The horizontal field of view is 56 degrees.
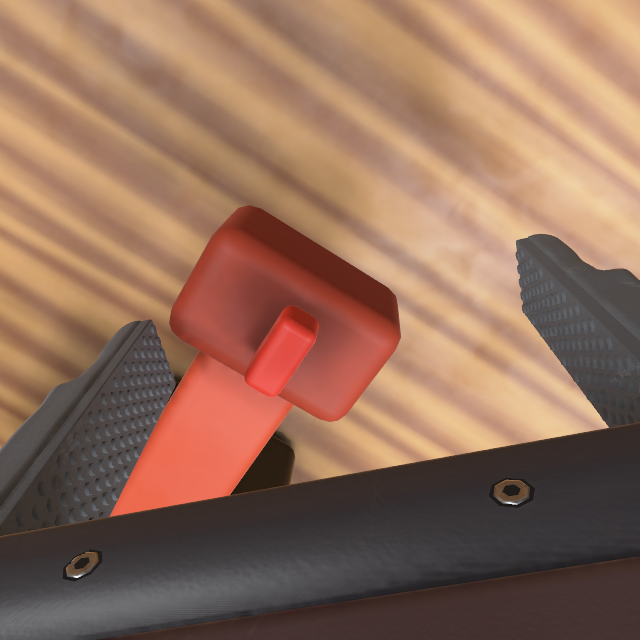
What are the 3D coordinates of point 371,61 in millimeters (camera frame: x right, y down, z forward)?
(23, -116, 272)

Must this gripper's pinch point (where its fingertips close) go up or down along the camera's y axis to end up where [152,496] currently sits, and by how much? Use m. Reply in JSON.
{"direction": "down", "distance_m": 0.071}

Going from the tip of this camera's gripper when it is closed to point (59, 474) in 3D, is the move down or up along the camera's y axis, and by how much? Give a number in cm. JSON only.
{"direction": "down", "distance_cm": 3.3}

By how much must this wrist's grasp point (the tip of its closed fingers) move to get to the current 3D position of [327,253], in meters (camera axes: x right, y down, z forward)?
(-0.002, -0.022, 0.028)

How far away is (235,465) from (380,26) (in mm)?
197

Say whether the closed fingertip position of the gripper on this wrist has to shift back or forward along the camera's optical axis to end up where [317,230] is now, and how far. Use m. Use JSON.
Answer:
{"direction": "forward", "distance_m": 0.119}

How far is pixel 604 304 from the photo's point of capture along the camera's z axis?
0.123 m

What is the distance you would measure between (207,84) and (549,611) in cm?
27.6

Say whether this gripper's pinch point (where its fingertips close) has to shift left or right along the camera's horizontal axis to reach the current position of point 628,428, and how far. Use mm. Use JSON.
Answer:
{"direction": "right", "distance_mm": 31}

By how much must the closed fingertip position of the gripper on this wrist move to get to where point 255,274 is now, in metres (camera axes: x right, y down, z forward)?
(-0.025, -0.013, 0.000)

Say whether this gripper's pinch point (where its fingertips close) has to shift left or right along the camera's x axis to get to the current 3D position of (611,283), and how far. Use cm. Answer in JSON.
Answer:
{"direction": "right", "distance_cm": 5.9}

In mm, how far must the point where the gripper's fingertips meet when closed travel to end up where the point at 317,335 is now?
11

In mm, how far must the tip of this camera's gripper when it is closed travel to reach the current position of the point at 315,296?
9

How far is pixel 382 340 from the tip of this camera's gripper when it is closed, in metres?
0.018

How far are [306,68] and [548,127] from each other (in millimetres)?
114

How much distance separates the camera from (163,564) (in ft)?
0.225

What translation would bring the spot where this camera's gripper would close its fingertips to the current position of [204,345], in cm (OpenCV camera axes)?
(-4.3, 1.0, 1.2)

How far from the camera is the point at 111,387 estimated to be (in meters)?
0.152

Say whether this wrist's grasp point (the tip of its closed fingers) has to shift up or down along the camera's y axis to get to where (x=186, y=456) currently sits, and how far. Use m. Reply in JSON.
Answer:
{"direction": "down", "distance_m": 0.053}

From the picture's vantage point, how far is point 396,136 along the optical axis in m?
0.284
